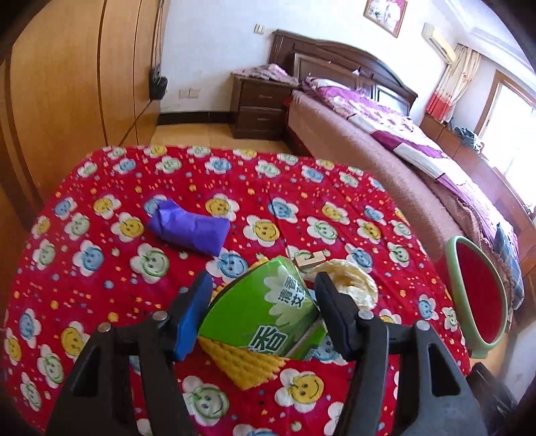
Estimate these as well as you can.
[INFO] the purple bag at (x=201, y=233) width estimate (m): 0.03
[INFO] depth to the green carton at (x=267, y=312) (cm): 9
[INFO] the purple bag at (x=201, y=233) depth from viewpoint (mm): 176
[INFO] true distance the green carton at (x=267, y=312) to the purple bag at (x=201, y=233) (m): 0.11
